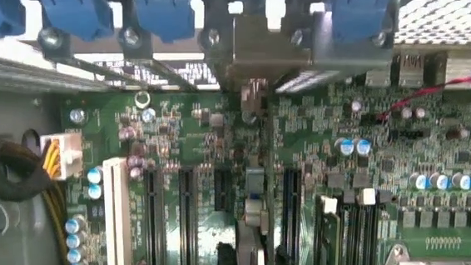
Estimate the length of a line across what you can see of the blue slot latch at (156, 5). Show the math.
Real size: about 1.1 cm
Edges: (137, 9), (189, 1)
Size in pixels = sqrt((189 - 137)^2 + (9 - 1)^2) = 53 px
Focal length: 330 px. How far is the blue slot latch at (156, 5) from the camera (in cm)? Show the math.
Depth = focal length * real size / size in pixels = 330 * 1.1 / 53 = 6.8 cm
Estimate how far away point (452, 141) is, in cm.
19.4
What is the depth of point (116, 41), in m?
0.08
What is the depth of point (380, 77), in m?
0.17
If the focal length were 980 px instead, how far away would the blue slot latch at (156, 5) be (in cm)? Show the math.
Depth = focal length * real size / size in pixels = 980 * 1.1 / 53 = 20.3 cm
